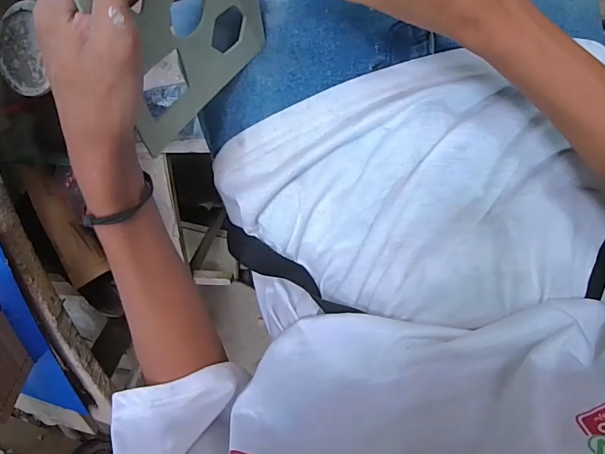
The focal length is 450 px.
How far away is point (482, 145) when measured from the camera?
0.896 ft

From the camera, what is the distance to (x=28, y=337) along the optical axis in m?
0.49

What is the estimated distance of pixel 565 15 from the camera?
26.7 cm

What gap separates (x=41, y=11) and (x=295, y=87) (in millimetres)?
184

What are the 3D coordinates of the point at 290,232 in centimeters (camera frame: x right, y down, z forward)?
(-0.9, 0.4, 32.5)

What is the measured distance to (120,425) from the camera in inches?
11.89

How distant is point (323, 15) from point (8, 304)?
476mm

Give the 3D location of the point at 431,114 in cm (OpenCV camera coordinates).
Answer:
(8.6, -7.5, 28.5)

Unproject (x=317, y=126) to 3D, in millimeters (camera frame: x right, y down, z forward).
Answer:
(10, -69, 304)

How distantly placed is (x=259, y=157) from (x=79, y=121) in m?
0.15

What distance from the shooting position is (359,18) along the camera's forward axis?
0.957 feet

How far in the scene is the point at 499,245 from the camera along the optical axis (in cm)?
27.3

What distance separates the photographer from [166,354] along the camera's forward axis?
29.6cm

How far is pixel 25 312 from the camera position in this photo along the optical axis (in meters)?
0.45

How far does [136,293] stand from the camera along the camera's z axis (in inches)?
10.50
